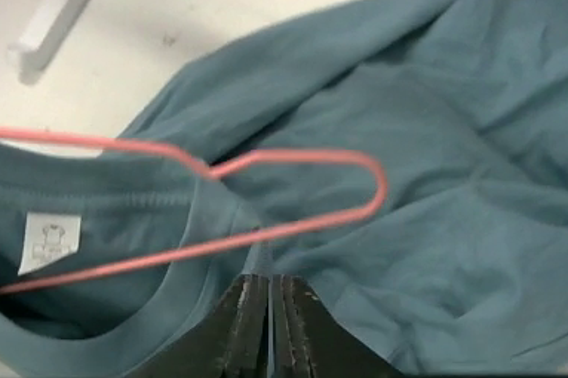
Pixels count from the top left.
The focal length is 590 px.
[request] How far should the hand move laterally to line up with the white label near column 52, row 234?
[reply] For the white label near column 52, row 234: 103 mm left.
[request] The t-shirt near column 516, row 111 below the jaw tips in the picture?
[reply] No.
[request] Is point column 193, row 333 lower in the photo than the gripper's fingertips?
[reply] Yes.
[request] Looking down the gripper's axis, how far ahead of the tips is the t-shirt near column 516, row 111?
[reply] Estimated 199 mm.
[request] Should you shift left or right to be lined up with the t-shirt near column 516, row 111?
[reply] It's right for the t-shirt near column 516, row 111.
